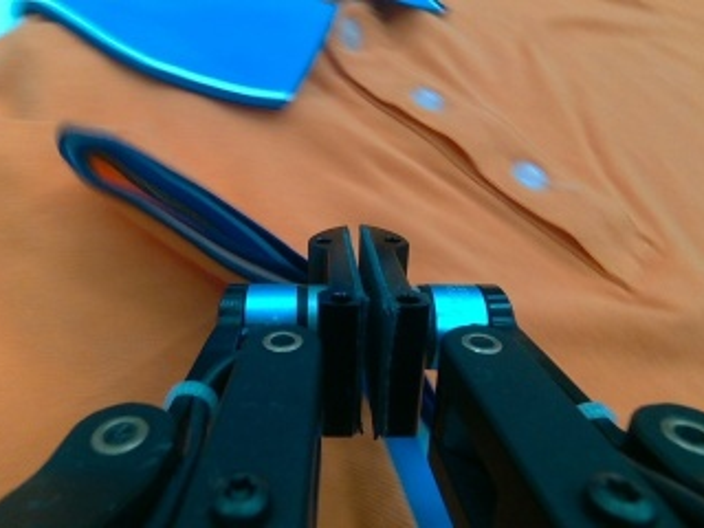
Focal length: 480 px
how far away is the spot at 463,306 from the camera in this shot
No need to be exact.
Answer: About 0.09 metres.
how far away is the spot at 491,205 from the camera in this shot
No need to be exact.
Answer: About 0.17 metres.
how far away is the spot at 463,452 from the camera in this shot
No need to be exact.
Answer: About 0.07 metres.
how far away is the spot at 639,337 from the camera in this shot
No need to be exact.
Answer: About 0.15 metres.
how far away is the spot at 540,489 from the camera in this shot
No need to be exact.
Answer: About 0.05 metres.
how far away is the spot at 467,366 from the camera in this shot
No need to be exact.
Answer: About 0.07 metres.
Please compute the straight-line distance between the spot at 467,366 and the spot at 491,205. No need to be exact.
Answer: About 0.11 metres.
